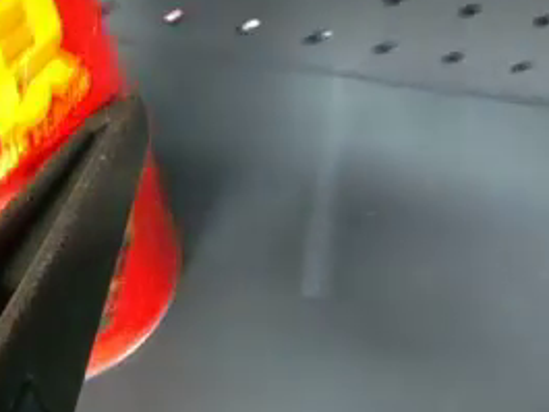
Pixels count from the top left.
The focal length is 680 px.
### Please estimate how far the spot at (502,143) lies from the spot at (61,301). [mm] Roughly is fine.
227 mm

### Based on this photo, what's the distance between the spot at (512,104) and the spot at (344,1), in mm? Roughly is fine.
94 mm

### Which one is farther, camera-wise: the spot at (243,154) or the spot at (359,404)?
the spot at (243,154)

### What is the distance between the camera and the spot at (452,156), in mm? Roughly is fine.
277 mm

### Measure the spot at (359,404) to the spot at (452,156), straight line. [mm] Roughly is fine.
108 mm

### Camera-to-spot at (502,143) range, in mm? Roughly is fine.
279 mm

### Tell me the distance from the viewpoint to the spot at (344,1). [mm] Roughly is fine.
248 mm

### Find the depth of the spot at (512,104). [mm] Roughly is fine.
288 mm

